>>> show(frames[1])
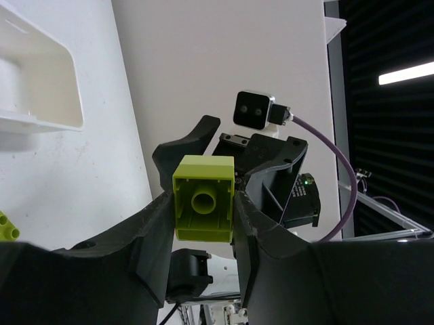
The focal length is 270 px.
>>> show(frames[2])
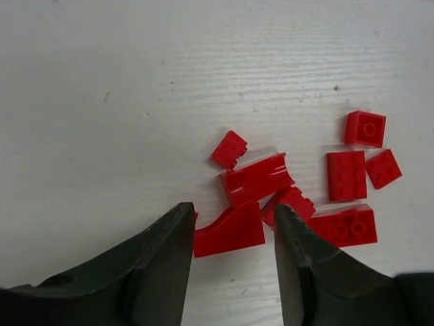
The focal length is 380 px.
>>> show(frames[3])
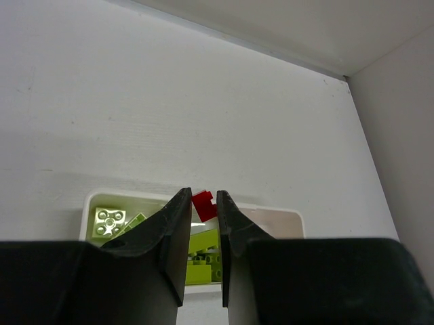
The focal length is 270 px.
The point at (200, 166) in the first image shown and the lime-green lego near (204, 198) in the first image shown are 2 centimetres apart.
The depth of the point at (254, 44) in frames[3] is 57 centimetres.
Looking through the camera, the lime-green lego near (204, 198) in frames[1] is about 15 centimetres away.
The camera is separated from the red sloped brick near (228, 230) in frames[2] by 16 centimetres.
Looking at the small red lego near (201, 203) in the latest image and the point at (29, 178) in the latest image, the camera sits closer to the small red lego near (201, 203) in the latest image.
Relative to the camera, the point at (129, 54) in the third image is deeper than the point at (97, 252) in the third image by 35 centimetres.
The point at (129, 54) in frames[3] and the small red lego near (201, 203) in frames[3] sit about 33 centimetres from each other.
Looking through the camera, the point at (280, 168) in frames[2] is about 17 centimetres away.
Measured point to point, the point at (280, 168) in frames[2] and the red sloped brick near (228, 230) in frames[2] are 4 centimetres apart.
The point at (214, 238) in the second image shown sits 16 centimetres from the camera.
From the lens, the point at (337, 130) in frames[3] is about 63 centimetres away.
